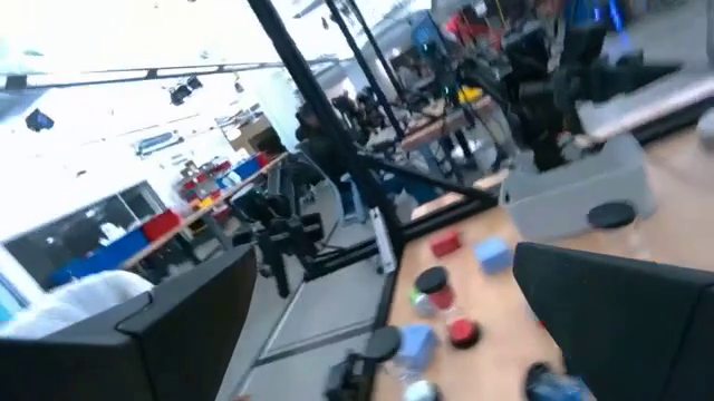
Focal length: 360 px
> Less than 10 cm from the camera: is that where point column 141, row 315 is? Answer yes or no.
yes
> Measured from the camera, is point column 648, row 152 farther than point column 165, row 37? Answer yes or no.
no
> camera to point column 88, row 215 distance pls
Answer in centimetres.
368 cm
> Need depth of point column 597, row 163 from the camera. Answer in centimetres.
60 cm
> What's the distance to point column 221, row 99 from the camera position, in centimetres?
478 cm
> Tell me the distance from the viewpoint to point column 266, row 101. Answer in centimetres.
483 cm
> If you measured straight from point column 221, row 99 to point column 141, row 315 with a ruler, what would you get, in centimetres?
520 cm
